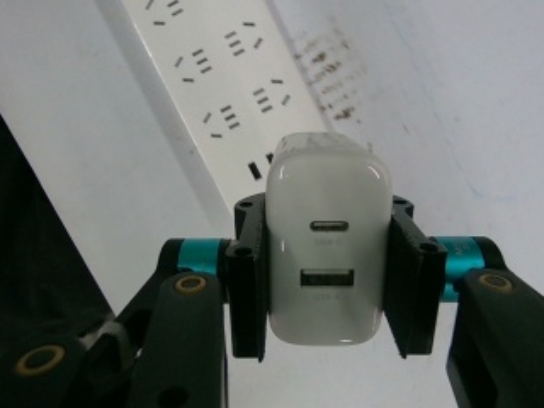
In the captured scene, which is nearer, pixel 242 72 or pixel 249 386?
pixel 242 72

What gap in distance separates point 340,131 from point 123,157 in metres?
0.169

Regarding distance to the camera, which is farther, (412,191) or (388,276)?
(412,191)

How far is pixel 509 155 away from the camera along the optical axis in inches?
10.81

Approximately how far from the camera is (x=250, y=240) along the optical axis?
8.6cm

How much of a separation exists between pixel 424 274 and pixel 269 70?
0.203 m

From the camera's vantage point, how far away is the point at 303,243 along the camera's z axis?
0.306ft

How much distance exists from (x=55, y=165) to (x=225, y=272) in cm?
26.5

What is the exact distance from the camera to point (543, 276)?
284 millimetres

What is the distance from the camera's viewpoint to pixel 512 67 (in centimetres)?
26.7

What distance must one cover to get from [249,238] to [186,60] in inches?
7.97

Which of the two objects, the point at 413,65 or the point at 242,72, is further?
the point at 413,65

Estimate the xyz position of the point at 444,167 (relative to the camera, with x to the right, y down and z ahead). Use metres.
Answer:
(0.132, -0.028, 0.278)

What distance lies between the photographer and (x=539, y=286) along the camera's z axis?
0.286 meters

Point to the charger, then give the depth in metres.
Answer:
[328, 255], 0.094 metres

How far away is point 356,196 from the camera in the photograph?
90 millimetres

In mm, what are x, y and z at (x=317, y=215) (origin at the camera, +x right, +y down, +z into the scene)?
(11, 3, 91)

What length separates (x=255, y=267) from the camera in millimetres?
80
